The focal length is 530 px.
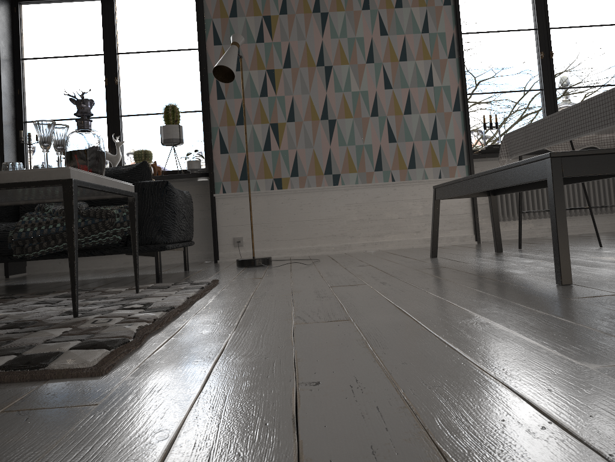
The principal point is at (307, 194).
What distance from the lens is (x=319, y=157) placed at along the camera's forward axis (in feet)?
15.5

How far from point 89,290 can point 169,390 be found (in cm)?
198

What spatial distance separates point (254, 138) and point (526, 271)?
295cm

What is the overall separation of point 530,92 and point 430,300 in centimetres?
3877

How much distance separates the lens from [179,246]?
11.0ft

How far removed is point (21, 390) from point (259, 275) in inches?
82.5

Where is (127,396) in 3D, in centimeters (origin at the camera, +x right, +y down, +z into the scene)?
(-30, 33, 87)

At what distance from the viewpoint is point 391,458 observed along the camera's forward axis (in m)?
0.58

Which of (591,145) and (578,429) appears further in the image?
(591,145)

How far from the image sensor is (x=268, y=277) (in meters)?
2.91

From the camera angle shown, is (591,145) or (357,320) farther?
(591,145)

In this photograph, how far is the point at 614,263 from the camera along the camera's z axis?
2352 mm

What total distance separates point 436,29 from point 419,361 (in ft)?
14.4

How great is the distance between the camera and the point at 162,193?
3043 millimetres

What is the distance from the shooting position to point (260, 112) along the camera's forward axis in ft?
15.5

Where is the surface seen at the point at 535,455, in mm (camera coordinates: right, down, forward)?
(242, 277, 564)

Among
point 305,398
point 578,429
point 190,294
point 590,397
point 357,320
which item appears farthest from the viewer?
point 190,294

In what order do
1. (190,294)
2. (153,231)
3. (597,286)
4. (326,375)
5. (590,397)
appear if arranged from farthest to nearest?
(153,231), (190,294), (597,286), (326,375), (590,397)

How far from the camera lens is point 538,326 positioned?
1180 mm

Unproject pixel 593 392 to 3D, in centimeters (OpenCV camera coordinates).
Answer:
(40, 27, 74)

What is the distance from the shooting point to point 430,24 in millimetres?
4841

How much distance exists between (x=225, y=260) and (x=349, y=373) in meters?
3.79

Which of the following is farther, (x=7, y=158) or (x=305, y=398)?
(x=7, y=158)
